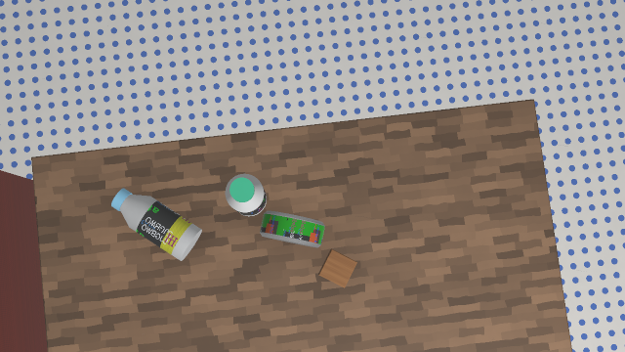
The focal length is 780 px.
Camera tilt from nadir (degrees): 6
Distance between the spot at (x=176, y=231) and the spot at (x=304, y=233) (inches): 6.9
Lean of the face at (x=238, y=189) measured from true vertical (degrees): 90
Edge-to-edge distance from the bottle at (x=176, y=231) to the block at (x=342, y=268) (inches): 6.8
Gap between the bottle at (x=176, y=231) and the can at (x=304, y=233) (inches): 3.2
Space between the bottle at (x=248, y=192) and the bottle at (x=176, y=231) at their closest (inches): 2.1
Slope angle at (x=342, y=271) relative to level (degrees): 0
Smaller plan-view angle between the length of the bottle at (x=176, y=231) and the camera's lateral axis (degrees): 33
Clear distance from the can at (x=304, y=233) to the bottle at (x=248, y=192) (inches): 0.3
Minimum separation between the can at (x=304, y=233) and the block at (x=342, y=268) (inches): 0.6
